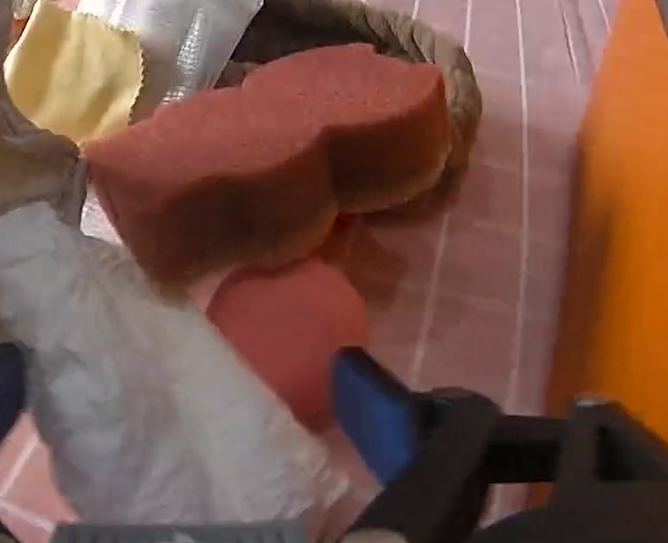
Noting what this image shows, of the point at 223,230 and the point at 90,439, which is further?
the point at 223,230

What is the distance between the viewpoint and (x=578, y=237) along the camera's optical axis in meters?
0.275

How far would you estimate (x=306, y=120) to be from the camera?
19.1cm

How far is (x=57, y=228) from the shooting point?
14.7 centimetres

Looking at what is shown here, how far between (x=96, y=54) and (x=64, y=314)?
0.167 metres

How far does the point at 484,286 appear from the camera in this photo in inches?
10.64

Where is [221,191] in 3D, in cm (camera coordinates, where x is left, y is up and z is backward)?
(3.0, 2.1, -17.4)

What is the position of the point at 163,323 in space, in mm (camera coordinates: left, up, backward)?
(37, -12, -141)

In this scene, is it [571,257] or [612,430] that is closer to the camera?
[612,430]

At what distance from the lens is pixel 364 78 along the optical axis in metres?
0.206

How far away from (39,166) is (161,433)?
0.249 ft

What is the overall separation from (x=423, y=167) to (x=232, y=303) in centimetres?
7.3

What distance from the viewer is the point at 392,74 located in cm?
20.7

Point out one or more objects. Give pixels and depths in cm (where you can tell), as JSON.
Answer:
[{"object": "round pink sponge", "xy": [299, 313], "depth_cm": 19.3}, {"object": "woven rope basket", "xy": [454, 100]}, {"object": "clear plastic packet", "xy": [174, 20]}, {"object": "cloth", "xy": [157, 401], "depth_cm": 13.1}]

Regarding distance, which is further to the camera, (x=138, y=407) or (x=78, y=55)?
(x=78, y=55)

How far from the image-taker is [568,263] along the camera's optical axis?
28.2 centimetres

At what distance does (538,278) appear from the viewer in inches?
10.86
